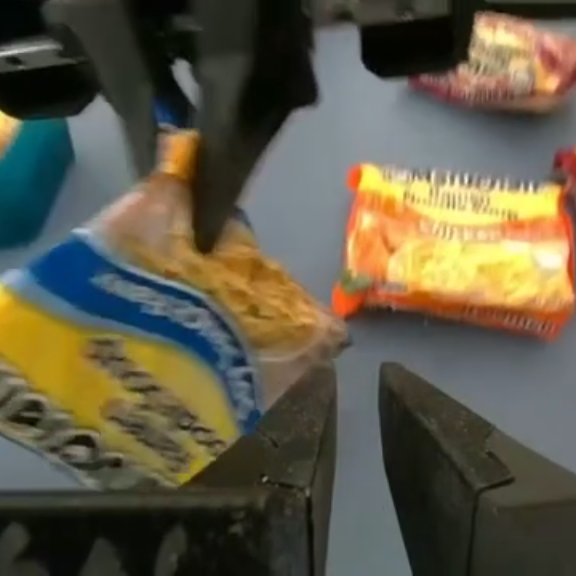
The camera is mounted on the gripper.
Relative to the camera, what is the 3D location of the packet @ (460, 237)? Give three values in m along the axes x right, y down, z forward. (0.084, -0.031, 0.289)
